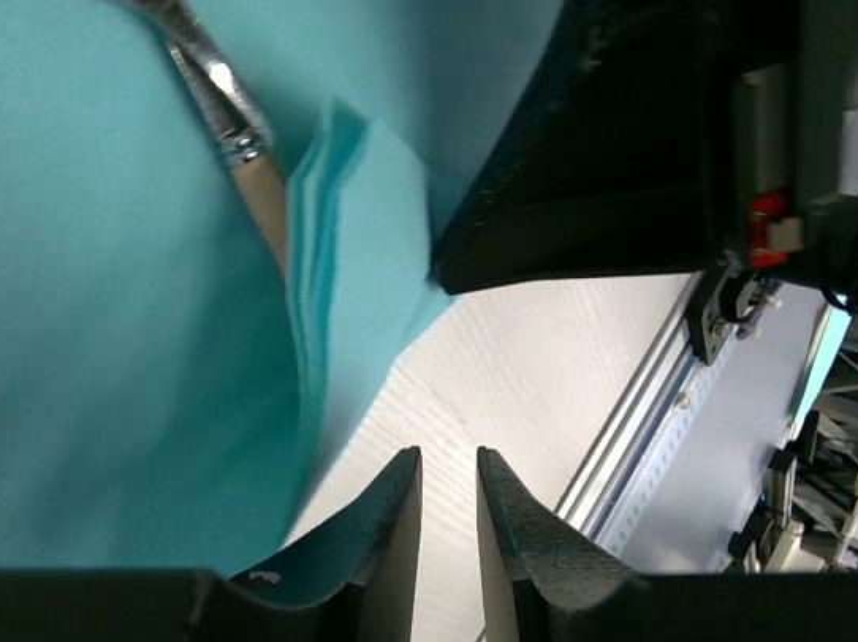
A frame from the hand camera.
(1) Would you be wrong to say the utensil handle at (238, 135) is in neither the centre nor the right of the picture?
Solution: no
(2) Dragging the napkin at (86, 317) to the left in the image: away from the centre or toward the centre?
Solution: away from the centre
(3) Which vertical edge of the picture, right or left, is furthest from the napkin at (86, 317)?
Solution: right
